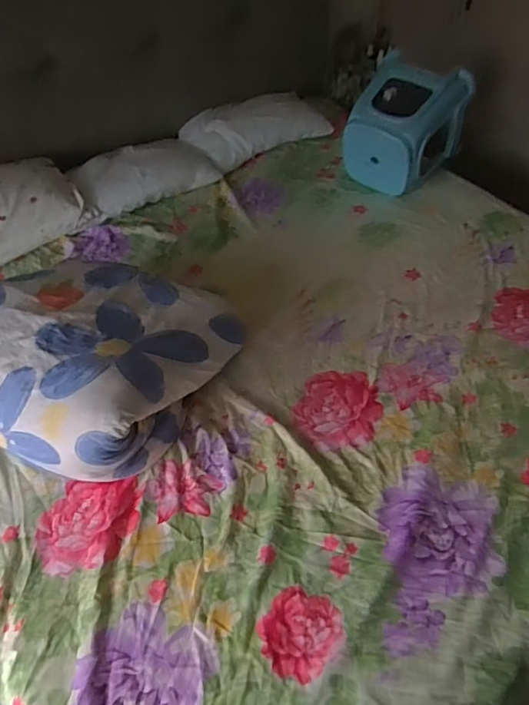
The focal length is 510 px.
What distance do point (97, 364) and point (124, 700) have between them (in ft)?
1.846

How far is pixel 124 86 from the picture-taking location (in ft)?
6.087

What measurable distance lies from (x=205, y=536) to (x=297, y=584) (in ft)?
0.637

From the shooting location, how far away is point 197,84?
1.928 metres

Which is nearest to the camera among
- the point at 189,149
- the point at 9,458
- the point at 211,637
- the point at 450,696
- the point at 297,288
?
the point at 450,696

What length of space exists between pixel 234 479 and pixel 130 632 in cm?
32.5

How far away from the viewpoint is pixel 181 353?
1058 millimetres

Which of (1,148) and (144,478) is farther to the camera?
(1,148)

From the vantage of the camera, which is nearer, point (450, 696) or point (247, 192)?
point (450, 696)

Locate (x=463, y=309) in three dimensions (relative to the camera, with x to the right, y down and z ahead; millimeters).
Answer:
(517, -111, 1315)

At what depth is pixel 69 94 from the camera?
5.884 ft

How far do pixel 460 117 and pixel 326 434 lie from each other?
1.083 meters

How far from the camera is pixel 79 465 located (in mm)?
945

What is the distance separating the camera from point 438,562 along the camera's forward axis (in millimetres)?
914

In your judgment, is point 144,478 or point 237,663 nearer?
point 237,663

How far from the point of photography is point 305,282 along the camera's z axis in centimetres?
142.0

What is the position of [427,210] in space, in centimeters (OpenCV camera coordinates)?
(50.9, -44.2, 157.4)

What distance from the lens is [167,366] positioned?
3.346 feet

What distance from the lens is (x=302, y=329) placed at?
1.293m

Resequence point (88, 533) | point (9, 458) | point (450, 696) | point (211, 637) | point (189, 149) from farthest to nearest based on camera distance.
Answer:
point (189, 149)
point (9, 458)
point (88, 533)
point (211, 637)
point (450, 696)

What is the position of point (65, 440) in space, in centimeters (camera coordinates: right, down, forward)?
(-36.4, 16.1, 92.6)

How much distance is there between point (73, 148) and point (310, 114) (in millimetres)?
900

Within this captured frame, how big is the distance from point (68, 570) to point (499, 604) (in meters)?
0.768
